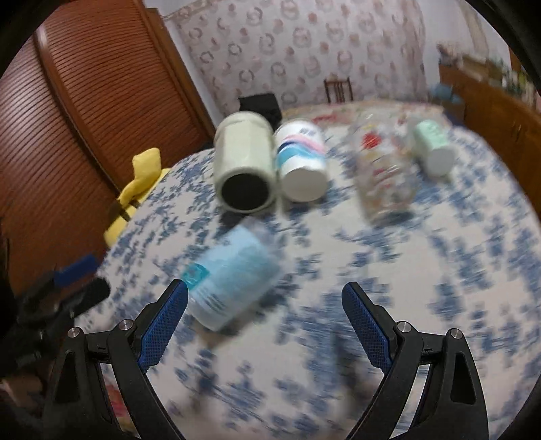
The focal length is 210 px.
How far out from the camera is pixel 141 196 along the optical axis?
638 millimetres

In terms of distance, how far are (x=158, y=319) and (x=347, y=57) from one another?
2087 mm

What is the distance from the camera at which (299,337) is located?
13.7cm

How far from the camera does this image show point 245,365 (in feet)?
0.435

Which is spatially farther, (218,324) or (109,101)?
(109,101)

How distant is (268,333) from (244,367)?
0.034 m

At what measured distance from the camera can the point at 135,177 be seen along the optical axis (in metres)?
0.595

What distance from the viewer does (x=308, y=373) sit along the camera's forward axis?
0.116 meters

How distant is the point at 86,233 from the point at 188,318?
775 millimetres

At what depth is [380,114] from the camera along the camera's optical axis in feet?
2.914

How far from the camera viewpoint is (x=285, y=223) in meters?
0.220

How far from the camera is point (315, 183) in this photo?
0.208m

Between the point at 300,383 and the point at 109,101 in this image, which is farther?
the point at 109,101

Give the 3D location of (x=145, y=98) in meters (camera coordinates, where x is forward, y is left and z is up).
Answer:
(0.795, 0.617, 0.647)

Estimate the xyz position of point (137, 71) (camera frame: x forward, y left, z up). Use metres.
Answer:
(0.703, 0.663, 0.791)

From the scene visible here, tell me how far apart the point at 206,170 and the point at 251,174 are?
20.8 cm

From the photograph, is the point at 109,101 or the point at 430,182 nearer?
the point at 430,182
